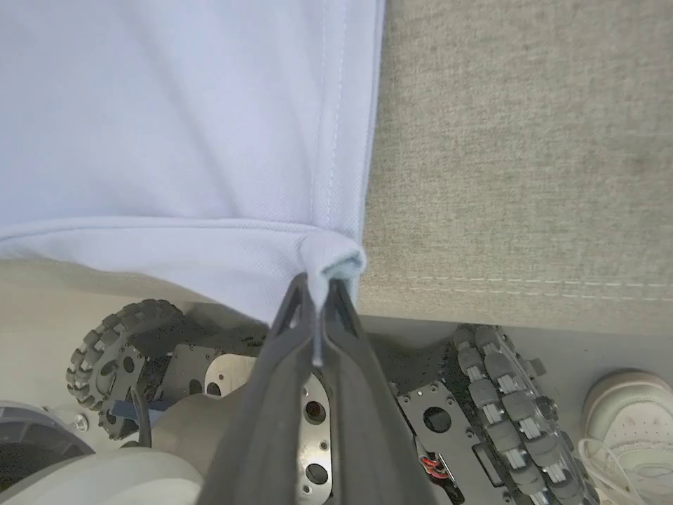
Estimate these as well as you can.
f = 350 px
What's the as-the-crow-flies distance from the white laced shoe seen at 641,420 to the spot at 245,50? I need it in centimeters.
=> 52.1 centimeters
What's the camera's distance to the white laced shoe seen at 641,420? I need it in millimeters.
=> 393 millimeters
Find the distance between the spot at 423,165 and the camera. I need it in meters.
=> 0.129 meters
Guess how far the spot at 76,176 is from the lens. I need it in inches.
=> 6.6 inches
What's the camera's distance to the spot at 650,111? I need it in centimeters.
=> 10.4 centimeters
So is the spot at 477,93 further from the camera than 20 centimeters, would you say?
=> No
